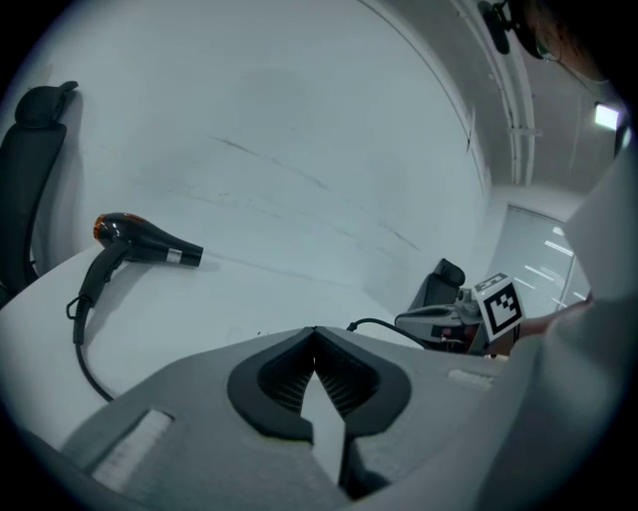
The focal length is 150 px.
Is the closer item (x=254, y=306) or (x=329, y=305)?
(x=254, y=306)

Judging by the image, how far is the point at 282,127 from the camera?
337 millimetres

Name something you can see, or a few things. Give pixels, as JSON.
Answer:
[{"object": "dryer", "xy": [141, 241]}]

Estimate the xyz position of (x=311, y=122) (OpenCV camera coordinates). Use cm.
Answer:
(-1.8, -38.6, 35.8)

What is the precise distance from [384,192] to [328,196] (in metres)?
0.254

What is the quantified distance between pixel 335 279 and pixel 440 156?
909 millimetres

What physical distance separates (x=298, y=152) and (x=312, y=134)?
2.87 inches

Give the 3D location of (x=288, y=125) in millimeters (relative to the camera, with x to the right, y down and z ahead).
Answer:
(-81, -359, 340)

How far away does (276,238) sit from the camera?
0.447 m

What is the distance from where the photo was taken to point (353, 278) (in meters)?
0.646

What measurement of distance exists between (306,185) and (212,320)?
407 mm

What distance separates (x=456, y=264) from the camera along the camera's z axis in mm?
1194

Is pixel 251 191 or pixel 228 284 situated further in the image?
pixel 251 191

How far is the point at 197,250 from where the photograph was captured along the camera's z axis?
0.931 ft

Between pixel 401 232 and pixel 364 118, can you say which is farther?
pixel 401 232

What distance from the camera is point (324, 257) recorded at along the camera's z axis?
1.784ft

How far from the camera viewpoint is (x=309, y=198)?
444 mm

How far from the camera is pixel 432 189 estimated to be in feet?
2.220
